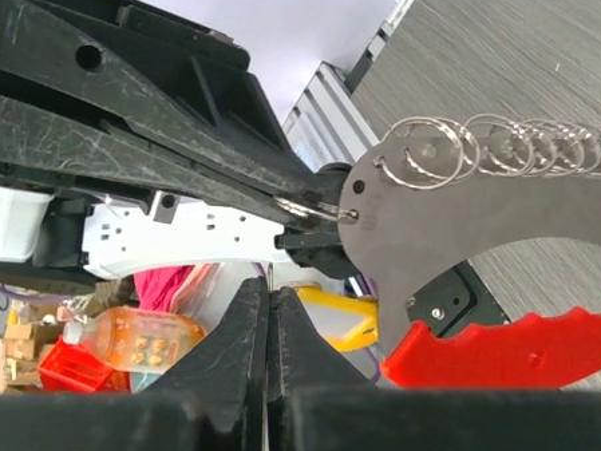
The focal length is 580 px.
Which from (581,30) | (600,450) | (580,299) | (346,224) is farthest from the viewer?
(581,30)

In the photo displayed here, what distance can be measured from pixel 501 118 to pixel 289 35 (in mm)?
322

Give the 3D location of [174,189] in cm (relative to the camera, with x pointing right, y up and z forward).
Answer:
(-3.8, 1.1, 17.3)

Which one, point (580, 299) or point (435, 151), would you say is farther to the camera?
point (580, 299)

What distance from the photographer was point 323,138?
744 mm

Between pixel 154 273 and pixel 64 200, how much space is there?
48.7cm

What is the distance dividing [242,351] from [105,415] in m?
0.063

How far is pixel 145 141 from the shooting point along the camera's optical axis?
0.170m

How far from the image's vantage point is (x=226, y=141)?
6.62 inches

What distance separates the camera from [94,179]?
0.698ft

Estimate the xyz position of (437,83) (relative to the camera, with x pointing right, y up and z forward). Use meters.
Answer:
(0.139, 0.145, 0.597)

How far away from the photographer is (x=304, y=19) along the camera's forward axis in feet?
2.383

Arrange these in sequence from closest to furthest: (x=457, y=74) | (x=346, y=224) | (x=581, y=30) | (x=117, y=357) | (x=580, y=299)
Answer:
(x=346, y=224) < (x=580, y=299) < (x=581, y=30) < (x=457, y=74) < (x=117, y=357)

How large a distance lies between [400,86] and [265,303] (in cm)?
55.3

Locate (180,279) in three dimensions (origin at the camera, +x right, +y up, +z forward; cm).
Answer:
(-19.9, -8.8, 95.2)

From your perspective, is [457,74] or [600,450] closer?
[600,450]

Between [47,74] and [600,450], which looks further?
[47,74]

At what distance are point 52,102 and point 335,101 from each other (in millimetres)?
587

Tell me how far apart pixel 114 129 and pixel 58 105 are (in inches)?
0.81

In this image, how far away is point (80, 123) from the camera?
17.1 cm

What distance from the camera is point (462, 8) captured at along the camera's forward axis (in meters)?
0.586

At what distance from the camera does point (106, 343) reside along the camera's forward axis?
79.8 cm

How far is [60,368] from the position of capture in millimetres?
2976
